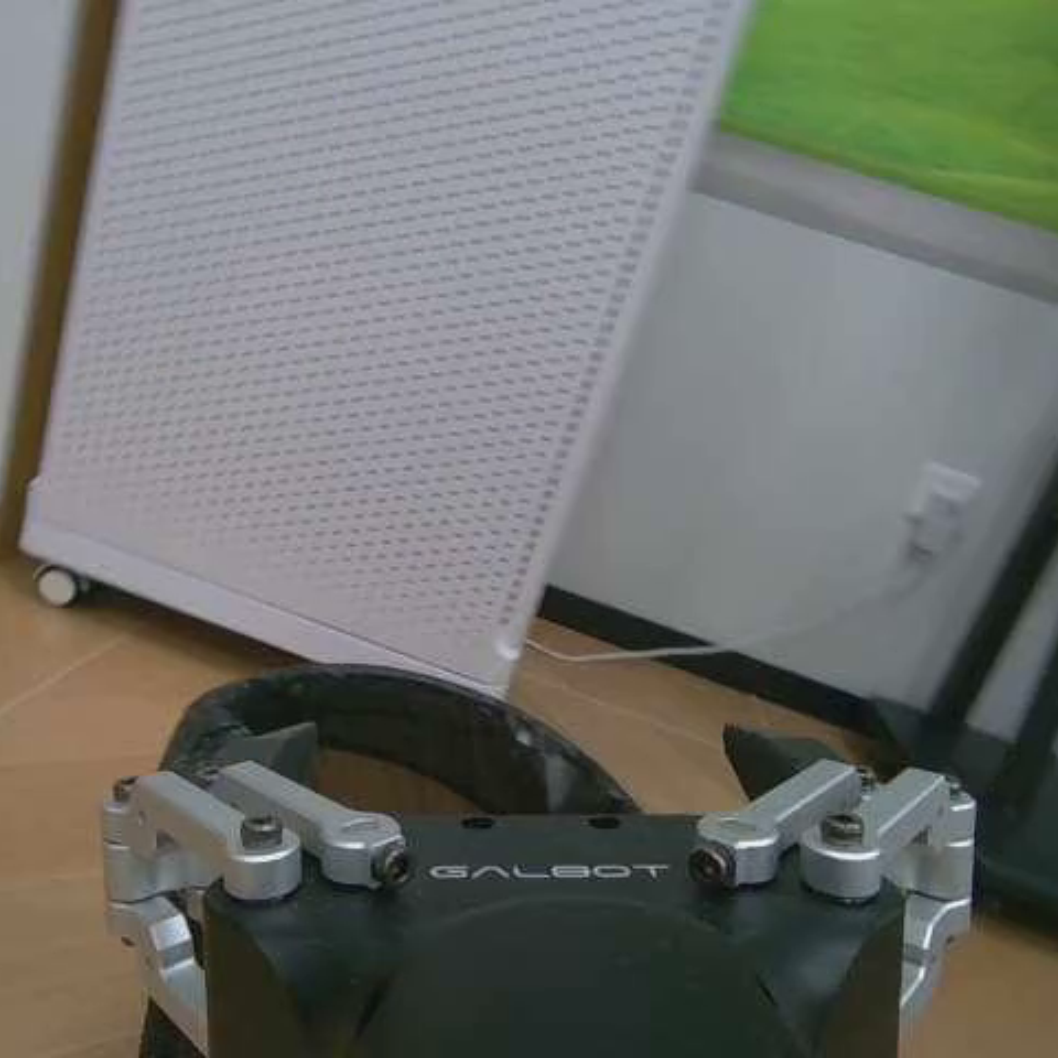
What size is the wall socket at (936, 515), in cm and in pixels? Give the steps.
Physical size ≈ 13.4 cm
Opposite edges: (920, 556), (954, 470)
Size in the image = √((954 - 920)² + (556 - 470)²) = 92 px
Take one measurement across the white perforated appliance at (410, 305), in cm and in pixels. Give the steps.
Physical size ≈ 54.6 cm
Opposite edges: (82, 243), (626, 347)
Size in the image = √((626 - 82)² + (347 - 243)²) = 554 px
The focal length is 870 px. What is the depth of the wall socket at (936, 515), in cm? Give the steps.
Depth = focal length · physical size / size in the image = 870 · 13.4 / 92 = 126.7 cm
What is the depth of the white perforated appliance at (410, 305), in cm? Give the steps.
Depth = focal length · physical size / size in the image = 870 · 54.6 / 554 = 85.7 cm
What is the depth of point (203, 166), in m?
0.818
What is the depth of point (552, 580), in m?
1.401
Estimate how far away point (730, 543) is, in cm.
133.9
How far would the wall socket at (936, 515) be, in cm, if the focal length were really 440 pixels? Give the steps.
Depth = focal length · physical size / size in the image = 440 · 13.4 / 92 = 64.1 cm
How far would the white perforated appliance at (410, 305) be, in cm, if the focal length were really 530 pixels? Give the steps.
Depth = focal length · physical size / size in the image = 530 · 54.6 / 554 = 52.2 cm
